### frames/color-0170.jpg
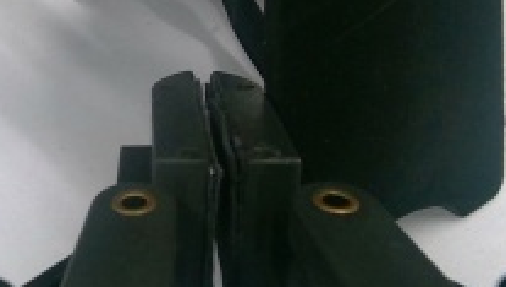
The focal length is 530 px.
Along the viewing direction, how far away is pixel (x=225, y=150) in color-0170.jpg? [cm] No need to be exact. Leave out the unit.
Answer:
8
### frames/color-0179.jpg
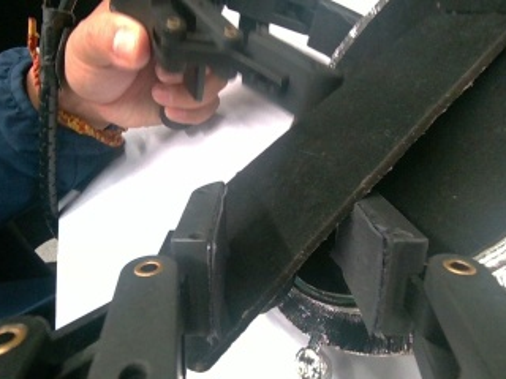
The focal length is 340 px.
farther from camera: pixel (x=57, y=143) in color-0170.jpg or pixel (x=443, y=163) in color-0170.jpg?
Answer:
pixel (x=57, y=143) in color-0170.jpg
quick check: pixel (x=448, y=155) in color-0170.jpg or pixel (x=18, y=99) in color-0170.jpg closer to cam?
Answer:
pixel (x=448, y=155) in color-0170.jpg
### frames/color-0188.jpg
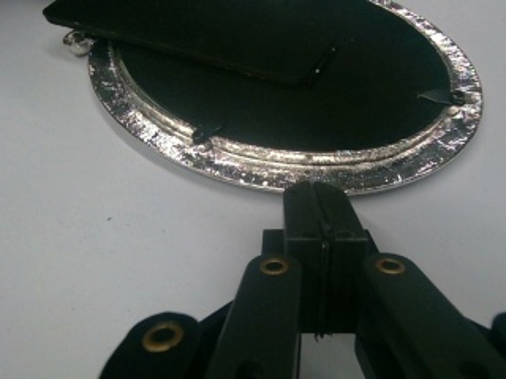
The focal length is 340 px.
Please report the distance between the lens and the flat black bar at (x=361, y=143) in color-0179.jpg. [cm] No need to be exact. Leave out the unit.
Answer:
9
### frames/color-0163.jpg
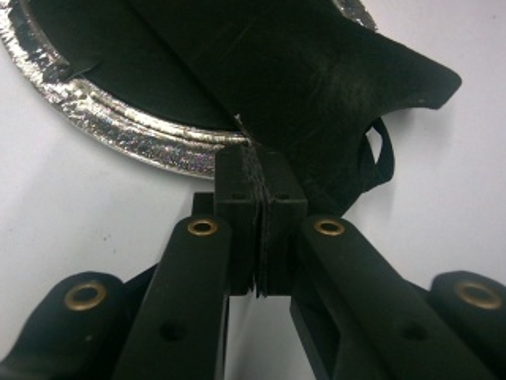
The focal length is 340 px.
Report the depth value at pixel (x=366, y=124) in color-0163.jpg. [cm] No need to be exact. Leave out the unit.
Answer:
10
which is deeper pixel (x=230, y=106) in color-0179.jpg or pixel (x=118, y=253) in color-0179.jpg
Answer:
pixel (x=230, y=106) in color-0179.jpg
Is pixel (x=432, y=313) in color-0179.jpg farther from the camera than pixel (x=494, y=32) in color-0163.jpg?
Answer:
No.
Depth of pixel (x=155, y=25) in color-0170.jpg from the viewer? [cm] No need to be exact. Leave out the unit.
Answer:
16
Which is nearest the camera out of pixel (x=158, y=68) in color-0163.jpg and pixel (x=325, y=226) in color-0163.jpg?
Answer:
pixel (x=325, y=226) in color-0163.jpg
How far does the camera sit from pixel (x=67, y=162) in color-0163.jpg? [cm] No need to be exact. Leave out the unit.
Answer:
11
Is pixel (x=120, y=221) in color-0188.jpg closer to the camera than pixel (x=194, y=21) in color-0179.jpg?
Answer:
Yes.
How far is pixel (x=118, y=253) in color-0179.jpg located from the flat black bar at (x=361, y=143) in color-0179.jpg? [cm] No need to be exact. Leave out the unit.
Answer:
18
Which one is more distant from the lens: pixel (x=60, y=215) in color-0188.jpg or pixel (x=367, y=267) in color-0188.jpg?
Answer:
pixel (x=60, y=215) in color-0188.jpg
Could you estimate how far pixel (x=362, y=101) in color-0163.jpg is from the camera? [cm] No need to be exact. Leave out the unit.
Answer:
11
